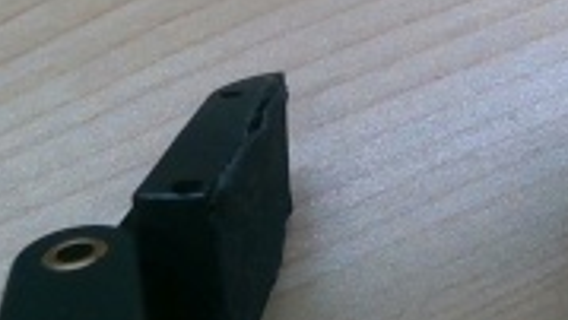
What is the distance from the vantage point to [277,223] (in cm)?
9.5

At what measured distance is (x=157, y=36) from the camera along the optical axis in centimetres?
12.8

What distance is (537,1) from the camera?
0.402 ft

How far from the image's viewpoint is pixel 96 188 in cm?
11.6

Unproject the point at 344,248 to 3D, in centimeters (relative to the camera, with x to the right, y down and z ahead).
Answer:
(1.0, 1.3, 10.7)

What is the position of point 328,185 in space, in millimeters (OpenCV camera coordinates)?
(7, 4, 112)

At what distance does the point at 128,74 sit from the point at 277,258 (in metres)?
0.046

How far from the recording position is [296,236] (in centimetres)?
10.9

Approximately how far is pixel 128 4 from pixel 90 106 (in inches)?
0.86

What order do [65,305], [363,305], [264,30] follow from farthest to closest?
[264,30] > [363,305] > [65,305]

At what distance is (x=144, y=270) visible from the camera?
7.2 centimetres

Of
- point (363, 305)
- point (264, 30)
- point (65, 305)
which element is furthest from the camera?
point (264, 30)

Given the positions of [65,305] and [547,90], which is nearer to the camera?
[65,305]

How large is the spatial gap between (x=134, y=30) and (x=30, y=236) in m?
0.040

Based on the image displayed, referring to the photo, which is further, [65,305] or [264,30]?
[264,30]

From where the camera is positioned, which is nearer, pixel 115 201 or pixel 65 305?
pixel 65 305

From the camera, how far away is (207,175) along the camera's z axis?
7.2 centimetres

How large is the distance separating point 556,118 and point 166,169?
70 millimetres

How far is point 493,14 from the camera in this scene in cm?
12.2

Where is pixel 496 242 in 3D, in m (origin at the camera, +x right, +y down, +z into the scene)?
(0.033, 0.013, 0.104)

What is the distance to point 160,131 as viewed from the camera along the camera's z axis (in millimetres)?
119

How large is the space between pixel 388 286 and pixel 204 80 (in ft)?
0.157
